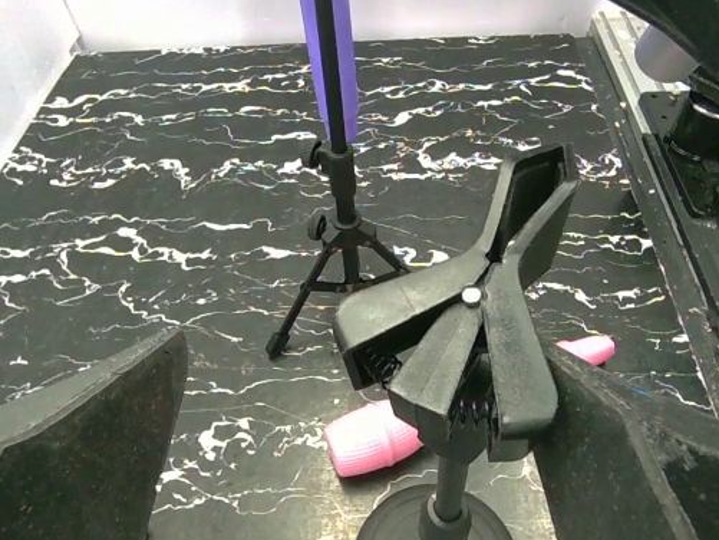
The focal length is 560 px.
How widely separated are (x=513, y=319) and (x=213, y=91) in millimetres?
682

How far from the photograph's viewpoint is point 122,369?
111mm

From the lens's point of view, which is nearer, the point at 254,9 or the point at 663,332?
the point at 663,332

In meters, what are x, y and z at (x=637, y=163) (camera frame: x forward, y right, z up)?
(0.599, 0.297, 0.114)

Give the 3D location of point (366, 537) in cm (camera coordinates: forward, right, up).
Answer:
(38.0, 0.5, -18.3)

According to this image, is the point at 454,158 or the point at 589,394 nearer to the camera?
the point at 589,394

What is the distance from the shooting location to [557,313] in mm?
485

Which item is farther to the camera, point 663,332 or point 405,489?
point 663,332

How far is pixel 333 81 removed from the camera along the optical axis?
33.9cm

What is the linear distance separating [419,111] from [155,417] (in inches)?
23.68

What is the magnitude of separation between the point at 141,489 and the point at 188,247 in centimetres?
46.1

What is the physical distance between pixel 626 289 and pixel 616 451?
0.450m

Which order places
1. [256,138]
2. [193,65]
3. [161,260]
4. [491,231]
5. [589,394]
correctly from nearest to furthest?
[589,394] → [491,231] → [161,260] → [256,138] → [193,65]

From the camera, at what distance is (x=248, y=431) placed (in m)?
0.433

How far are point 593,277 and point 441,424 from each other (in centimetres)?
42.5

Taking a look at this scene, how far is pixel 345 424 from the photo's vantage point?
0.390 m

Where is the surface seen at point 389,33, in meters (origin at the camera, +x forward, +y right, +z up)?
(0.798, 0.043, 0.334)

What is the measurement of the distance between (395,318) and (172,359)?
0.056 m

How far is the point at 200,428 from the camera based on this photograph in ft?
1.433

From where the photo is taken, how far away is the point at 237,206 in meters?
0.591

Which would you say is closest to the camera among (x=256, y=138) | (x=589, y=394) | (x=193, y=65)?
(x=589, y=394)

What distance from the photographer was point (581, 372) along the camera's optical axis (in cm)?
11.1

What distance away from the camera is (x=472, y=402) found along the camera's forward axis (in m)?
0.134
